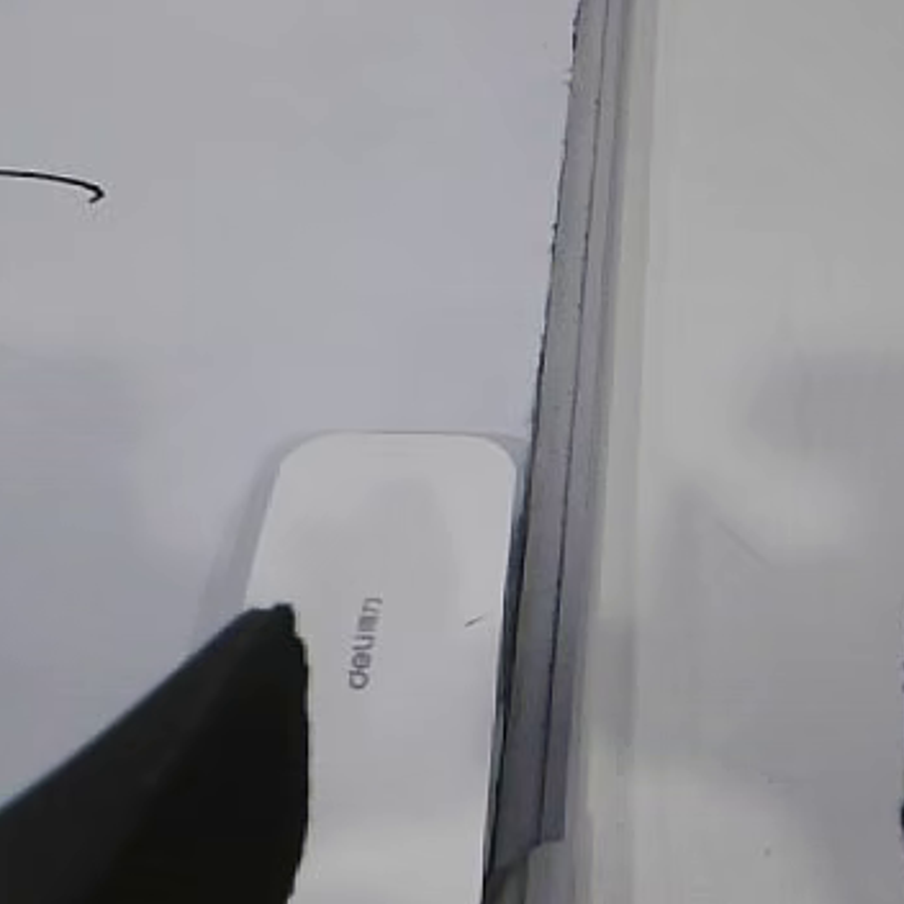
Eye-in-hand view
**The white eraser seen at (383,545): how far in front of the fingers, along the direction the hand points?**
Approx. 16.6 centimeters.

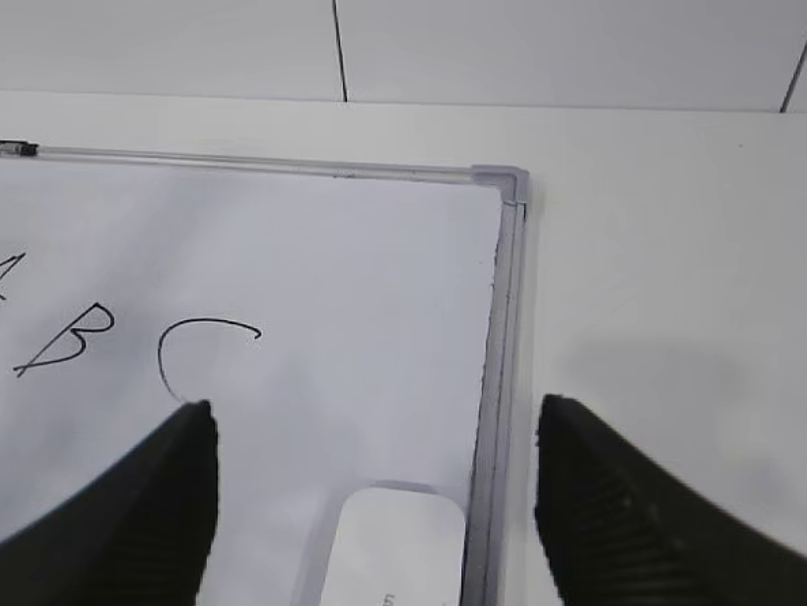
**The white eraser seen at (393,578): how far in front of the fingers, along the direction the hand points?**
Approx. 12.3 centimeters.

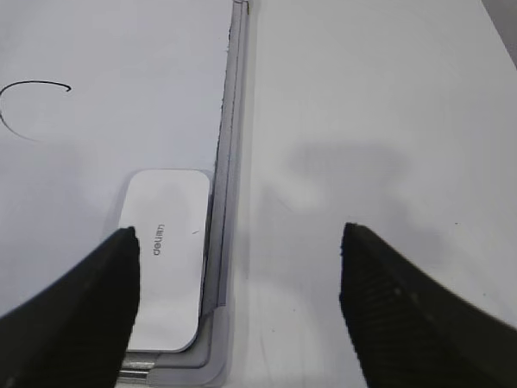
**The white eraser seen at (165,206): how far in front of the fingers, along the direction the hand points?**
Approx. 16.6 centimeters.

